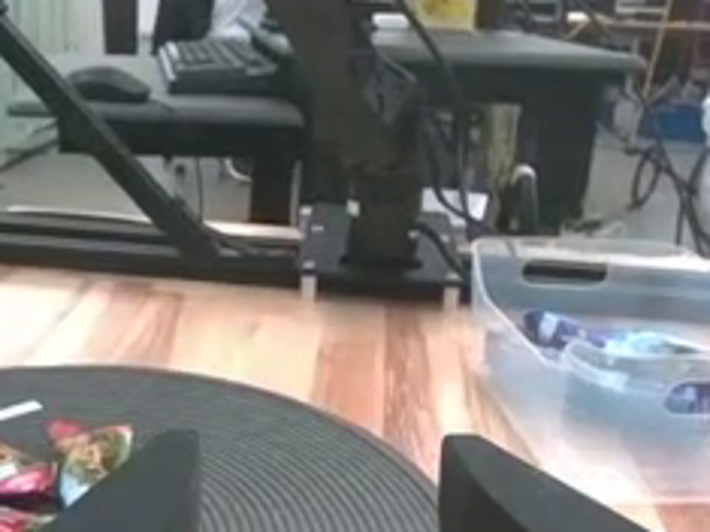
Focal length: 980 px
3D distance between the point at (98, 454) and the point at (206, 270) (cm) = 33.6
the point at (291, 509) camera distance (cm) = 45.6
range to the point at (191, 68) (cm) = 129.6
